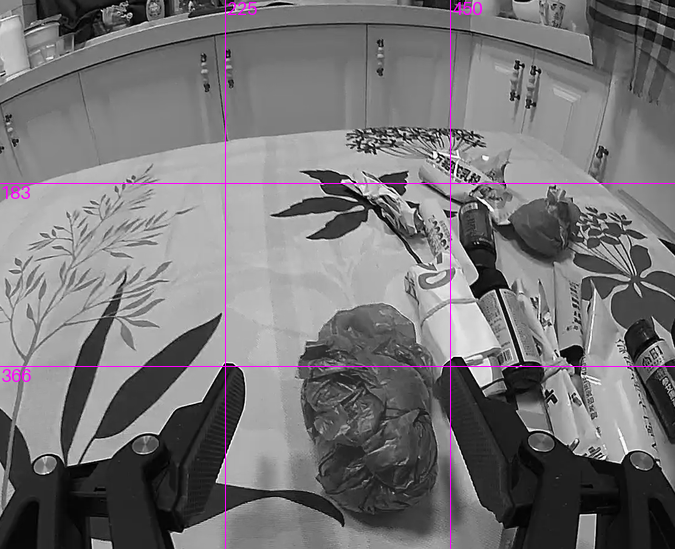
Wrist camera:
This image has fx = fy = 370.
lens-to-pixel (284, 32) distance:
88 cm
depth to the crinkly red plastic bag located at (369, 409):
11 cm
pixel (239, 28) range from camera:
83 cm
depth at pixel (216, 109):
99 cm
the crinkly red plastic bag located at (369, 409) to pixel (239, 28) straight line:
105 cm
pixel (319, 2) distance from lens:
125 cm
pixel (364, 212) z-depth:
28 cm
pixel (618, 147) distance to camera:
56 cm
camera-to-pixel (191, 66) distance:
88 cm
